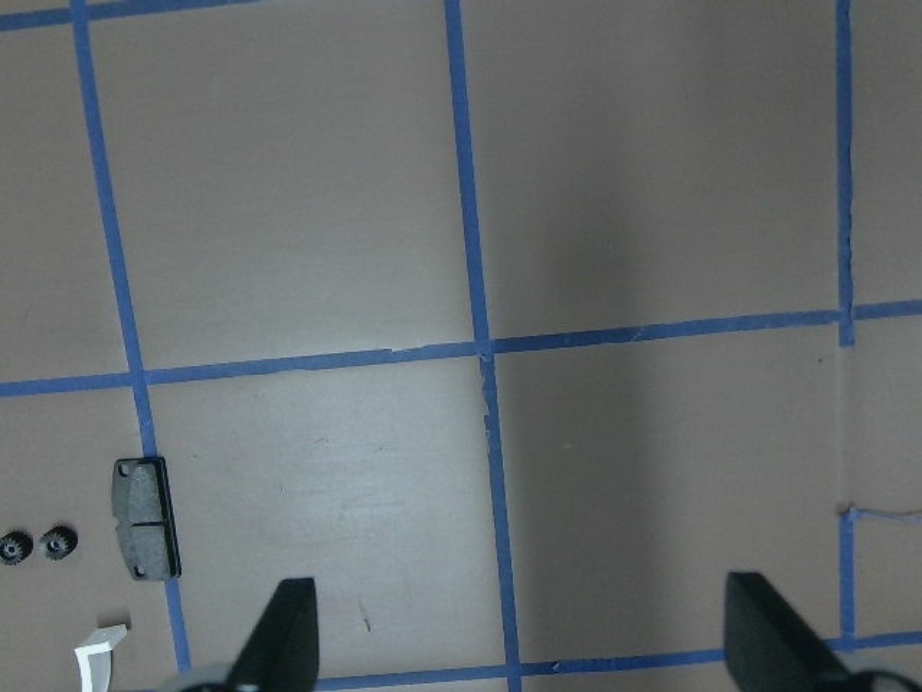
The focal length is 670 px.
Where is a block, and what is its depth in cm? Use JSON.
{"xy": [149, 516], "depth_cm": 46.3}
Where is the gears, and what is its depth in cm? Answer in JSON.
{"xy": [58, 542], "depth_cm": 47.6}
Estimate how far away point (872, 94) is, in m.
0.42
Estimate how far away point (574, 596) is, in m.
0.48
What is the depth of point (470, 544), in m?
0.47
